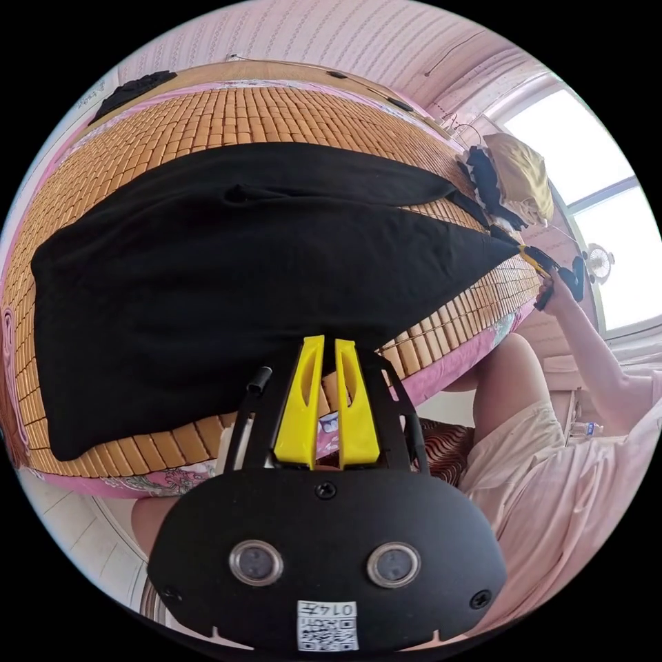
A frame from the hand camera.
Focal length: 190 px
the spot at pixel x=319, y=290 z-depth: 18 centimetres.
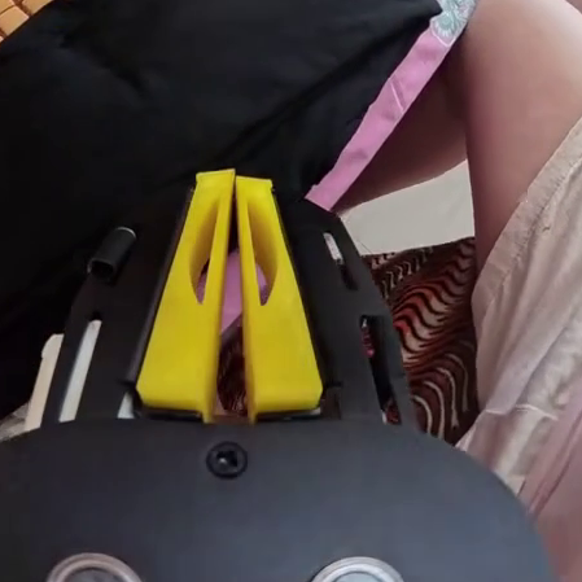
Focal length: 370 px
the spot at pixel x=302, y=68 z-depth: 20 centimetres.
